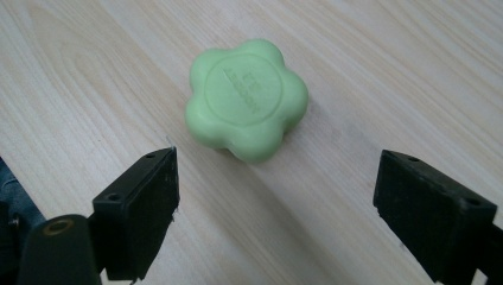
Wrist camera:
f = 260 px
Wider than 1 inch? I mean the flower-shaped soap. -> yes
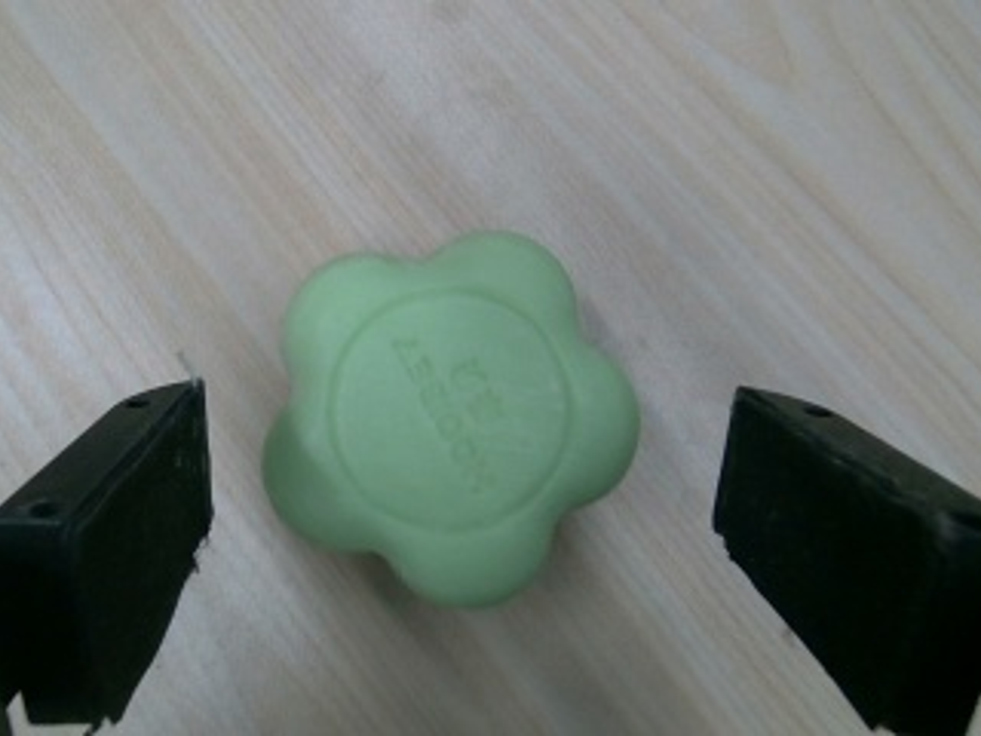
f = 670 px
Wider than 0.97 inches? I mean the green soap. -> yes
